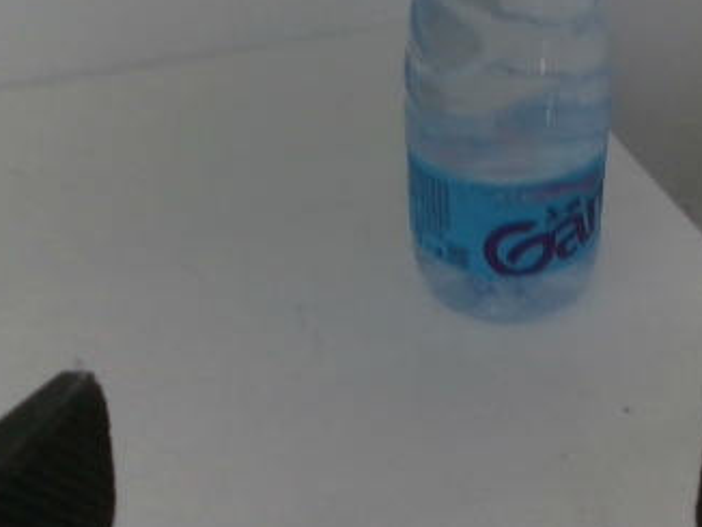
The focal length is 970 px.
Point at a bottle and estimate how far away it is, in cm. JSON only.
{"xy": [511, 72], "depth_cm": 27.7}
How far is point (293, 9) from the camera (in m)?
0.525
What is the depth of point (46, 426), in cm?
9.9
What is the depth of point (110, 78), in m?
0.526
